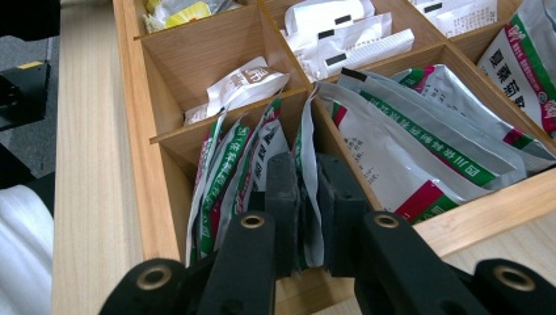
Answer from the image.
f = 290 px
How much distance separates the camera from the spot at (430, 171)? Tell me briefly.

Close to 4 inches.

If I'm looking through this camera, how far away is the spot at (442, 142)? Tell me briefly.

4 inches or so.

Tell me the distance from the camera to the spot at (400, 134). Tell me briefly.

Looks like 4 inches.

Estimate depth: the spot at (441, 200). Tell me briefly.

That's 4 inches.

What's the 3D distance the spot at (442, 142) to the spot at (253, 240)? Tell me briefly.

3 inches

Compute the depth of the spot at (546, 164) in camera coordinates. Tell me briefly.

About 4 inches.

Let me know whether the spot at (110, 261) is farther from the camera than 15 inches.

no

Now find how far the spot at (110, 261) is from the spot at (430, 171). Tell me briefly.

Just about 7 inches.

